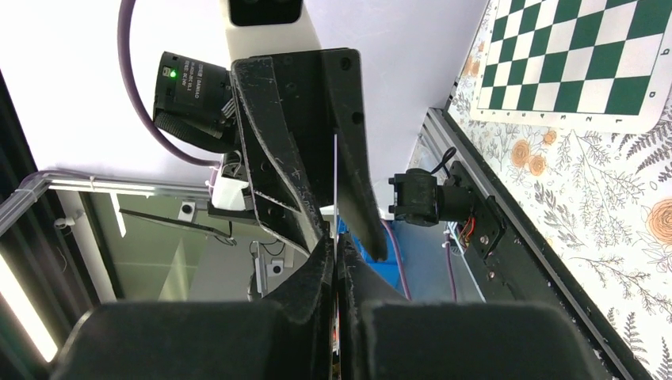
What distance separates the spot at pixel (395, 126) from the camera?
Looking through the camera, the spot at pixel (395, 126) is about 0.841 meters away.

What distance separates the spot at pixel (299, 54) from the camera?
Looking through the camera, the spot at pixel (299, 54) is about 0.197 meters away.

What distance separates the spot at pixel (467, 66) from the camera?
Looking through the camera, the spot at pixel (467, 66) is about 0.658 meters away.

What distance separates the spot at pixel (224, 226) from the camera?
Looking through the camera, the spot at pixel (224, 226) is about 1.022 meters away.

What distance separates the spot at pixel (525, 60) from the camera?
Looking through the camera, the spot at pixel (525, 60) is about 0.494 meters away.

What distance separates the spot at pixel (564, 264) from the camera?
Looking through the camera, the spot at pixel (564, 264) is about 0.401 meters away.

